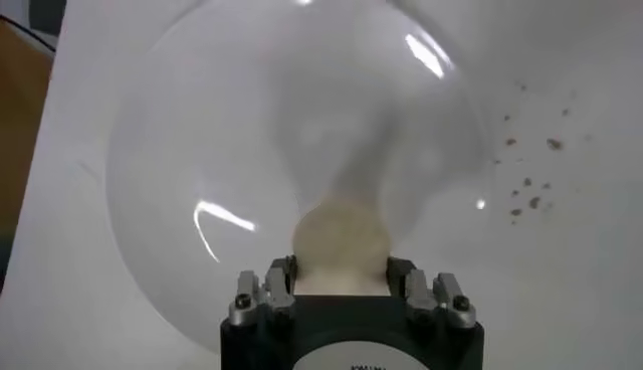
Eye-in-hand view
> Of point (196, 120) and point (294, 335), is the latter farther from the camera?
no
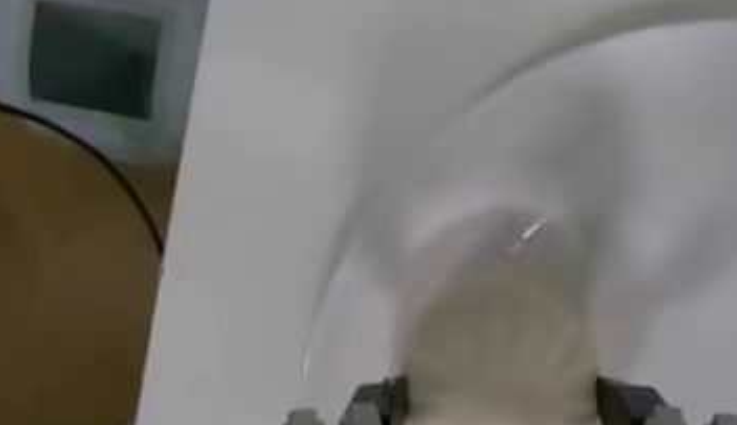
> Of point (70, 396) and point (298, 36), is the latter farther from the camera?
no
